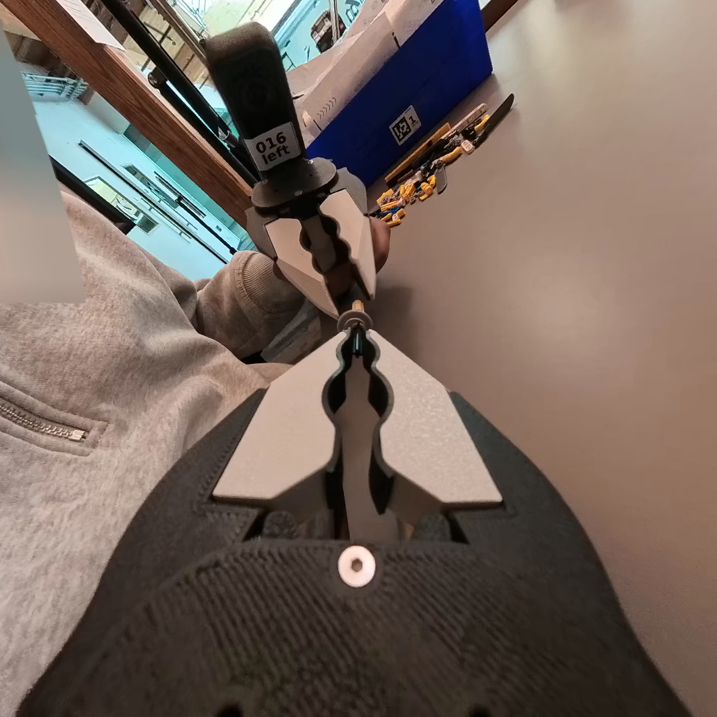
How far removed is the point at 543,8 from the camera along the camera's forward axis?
0.43m

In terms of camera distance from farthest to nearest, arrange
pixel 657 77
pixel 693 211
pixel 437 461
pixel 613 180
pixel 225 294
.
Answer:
pixel 225 294
pixel 657 77
pixel 613 180
pixel 693 211
pixel 437 461

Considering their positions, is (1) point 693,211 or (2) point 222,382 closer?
(1) point 693,211

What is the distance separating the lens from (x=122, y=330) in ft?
0.70

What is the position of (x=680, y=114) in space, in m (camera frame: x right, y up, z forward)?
(0.194, 0.148, 0.182)

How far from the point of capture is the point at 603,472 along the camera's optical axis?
0.12 m

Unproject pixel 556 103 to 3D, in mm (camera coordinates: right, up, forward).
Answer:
(181, 234, 276)

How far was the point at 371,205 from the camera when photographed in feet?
1.45

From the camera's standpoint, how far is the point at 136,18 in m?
0.52

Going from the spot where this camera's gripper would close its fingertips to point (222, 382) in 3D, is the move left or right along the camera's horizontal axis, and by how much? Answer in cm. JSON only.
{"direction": "left", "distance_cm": 11.5}

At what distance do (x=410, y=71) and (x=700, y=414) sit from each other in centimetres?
49.9

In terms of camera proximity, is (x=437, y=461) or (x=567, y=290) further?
(x=567, y=290)

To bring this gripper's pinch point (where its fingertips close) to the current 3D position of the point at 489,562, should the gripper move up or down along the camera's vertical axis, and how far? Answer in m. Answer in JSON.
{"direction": "down", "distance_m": 0.049}

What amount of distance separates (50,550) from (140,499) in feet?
0.11

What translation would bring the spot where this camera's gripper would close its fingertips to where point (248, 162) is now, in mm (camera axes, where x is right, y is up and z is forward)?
(-285, 492, 625)

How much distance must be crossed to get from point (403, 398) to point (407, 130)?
50.3cm

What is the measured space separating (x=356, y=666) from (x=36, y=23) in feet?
7.21

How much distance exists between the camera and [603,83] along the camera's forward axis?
0.808 feet

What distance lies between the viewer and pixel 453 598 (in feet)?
0.15

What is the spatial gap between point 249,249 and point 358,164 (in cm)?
499.6

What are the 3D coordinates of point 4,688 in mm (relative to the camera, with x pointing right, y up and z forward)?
(-121, -113, 103)

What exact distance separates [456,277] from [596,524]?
174mm

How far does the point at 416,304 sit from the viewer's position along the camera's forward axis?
0.24 metres

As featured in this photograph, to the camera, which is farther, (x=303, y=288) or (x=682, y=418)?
(x=303, y=288)

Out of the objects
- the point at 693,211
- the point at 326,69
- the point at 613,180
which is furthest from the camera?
the point at 326,69

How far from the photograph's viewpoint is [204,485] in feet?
0.22

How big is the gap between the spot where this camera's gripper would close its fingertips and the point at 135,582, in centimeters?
12.0
